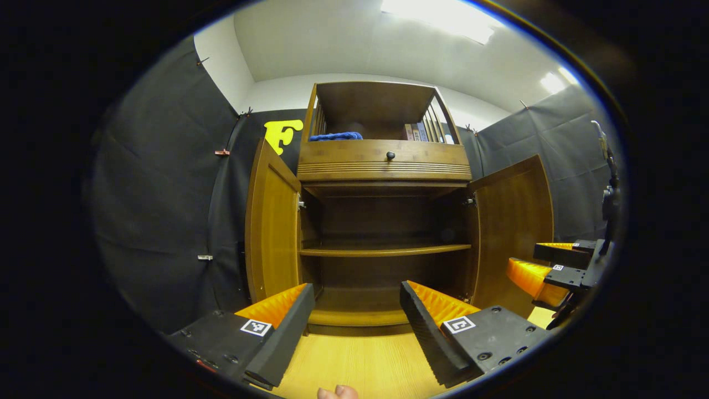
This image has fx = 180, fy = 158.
point (235, 267) observed depth (cm) = 81.1
distance from point (378, 149) to point (256, 233) (cm) = 43.5
depth margin point (345, 269) over point (400, 190) (cm) = 21.4
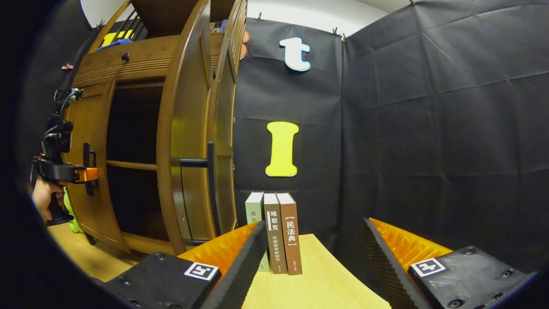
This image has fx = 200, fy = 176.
point (174, 134) observed depth (cm) = 14.8
distance from point (284, 179) to point (344, 272) (cm) = 66.6
depth margin point (269, 98) over point (344, 272) (cm) = 58.2
